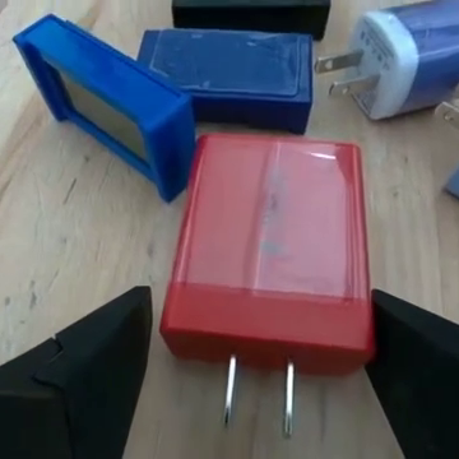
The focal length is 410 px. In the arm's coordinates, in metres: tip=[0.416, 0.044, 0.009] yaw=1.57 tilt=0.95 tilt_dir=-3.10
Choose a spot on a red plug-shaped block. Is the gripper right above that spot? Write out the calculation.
Red plug-shaped block: at (267, 305)
Where the gripper would land: (251, 302)
Error right in the picture ≈ 0.003 m
Error up in the picture ≈ -0.009 m
Picture right, in the arm's axes = (cos(yaw), sin(yaw)) = (cos(1.57), sin(1.57)) = (0.001, 1.000)
Picture up, in the arm's axes = (-sin(yaw), cos(yaw)) = (-1.000, 0.001)
Move = error right × picture right + error up × picture up = 0.003 × (0.001, 1.000) + (-0.009) × (-1.000, 0.001) = (0.009, 0.003) m
Goal = tip + move = (0.416, 0.044) + (0.009, 0.003) = (0.425, 0.047) m
Distance to move = √(0.009² + 0.003²) = 0.009 m
Lined up (within 0.02 m)? 0.009 < 0.02, so yes
